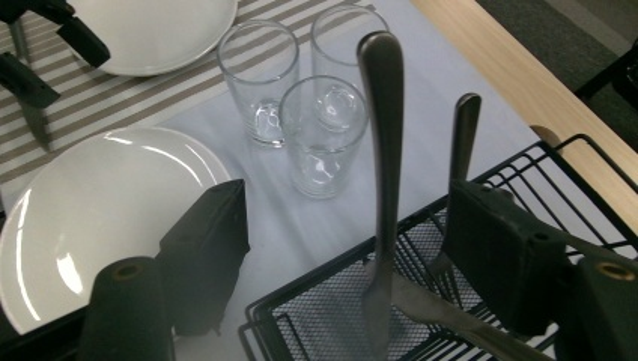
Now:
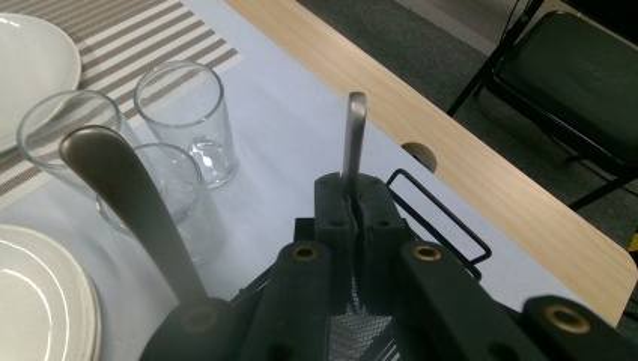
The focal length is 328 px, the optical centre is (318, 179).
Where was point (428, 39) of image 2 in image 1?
[544, 27]
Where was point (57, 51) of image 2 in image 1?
out of view
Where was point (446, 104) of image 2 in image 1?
hidden
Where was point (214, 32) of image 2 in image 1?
out of view
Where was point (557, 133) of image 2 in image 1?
out of view
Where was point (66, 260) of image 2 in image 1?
[220, 169]
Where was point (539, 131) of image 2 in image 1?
out of view
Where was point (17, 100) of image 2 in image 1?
[182, 28]
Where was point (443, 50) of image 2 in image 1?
[559, 41]
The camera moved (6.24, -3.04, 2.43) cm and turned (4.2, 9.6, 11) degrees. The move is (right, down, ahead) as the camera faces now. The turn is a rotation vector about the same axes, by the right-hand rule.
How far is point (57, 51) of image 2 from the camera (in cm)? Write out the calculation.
In image 1: out of view, so can't triangulate
Depth by eye ≈ 36.8 cm
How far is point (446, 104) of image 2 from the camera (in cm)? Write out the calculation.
In image 1: hidden, so can't triangulate
Depth by eye ≈ 127.1 cm
